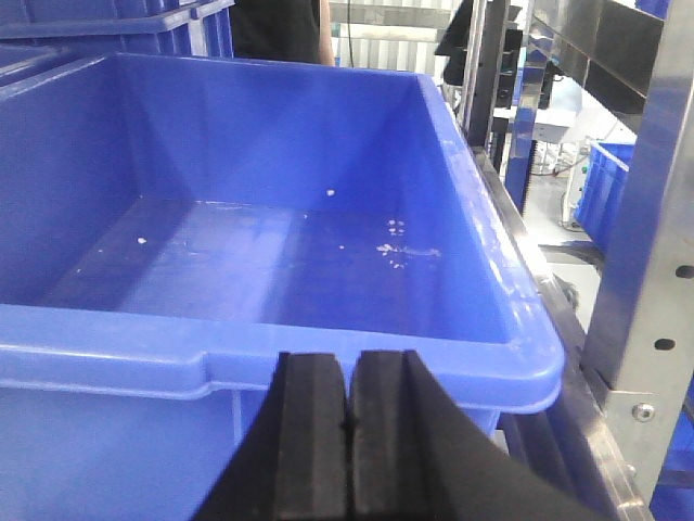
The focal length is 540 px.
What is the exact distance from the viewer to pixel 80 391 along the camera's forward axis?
0.551 feet

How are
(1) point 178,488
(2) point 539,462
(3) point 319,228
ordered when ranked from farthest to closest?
(3) point 319,228 > (2) point 539,462 > (1) point 178,488

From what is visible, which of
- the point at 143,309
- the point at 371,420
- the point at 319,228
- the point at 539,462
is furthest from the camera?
the point at 319,228

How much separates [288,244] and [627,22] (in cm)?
43.3

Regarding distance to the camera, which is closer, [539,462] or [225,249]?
[539,462]

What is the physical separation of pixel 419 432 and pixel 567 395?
32.0cm

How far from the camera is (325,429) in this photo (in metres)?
0.088

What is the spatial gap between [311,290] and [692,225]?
0.301 meters

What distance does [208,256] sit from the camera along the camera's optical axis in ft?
1.768

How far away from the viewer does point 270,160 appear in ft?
2.041

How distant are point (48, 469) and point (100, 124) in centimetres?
42.8

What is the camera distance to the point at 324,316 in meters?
0.462

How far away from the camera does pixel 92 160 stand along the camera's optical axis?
533 mm

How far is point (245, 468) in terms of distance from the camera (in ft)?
0.259

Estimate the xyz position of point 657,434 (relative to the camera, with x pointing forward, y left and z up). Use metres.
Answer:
(0.361, -0.208, -0.128)

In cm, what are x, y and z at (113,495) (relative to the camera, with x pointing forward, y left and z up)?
(20.6, 8.9, -9.6)

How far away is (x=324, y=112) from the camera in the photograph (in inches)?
23.52

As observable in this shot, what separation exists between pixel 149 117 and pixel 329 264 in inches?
10.63

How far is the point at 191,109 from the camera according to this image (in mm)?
601

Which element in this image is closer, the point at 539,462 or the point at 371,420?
the point at 371,420

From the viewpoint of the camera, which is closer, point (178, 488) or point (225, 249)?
point (178, 488)

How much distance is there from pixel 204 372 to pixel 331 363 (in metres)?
0.071

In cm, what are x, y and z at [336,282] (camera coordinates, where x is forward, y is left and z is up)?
(50.9, 0.9, -3.7)
